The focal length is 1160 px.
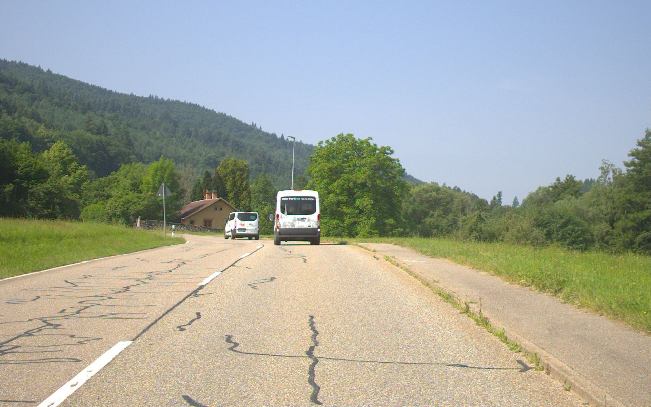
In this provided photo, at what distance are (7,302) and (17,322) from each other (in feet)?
9.36

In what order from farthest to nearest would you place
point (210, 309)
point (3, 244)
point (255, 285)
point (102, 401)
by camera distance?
point (3, 244), point (255, 285), point (210, 309), point (102, 401)

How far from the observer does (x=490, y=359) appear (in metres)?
10.6

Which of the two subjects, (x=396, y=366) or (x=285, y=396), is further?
(x=396, y=366)

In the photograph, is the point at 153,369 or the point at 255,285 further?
the point at 255,285

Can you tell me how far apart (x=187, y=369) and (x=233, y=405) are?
1.73 metres

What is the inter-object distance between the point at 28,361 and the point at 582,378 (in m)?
4.78

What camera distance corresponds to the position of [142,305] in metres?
15.7

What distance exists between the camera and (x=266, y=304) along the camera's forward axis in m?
15.8

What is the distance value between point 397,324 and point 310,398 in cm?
497

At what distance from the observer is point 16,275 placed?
2242 cm

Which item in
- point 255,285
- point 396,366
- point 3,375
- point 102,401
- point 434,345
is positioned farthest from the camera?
point 255,285

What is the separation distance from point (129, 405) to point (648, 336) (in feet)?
19.5

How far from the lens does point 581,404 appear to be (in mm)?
8437

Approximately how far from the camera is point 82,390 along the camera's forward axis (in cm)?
866

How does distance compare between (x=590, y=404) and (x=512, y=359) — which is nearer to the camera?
(x=590, y=404)

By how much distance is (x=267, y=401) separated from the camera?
8.33 metres

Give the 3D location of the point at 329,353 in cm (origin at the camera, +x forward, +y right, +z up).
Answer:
(1084, 5, -143)

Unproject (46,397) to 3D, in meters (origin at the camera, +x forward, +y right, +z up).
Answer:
(8.36, -1.99, -1.41)

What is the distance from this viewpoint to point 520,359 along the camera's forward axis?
416 inches

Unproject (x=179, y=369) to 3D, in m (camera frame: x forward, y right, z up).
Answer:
(9.83, -1.22, -1.43)

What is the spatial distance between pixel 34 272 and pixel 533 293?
427 inches

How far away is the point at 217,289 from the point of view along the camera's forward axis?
1847cm
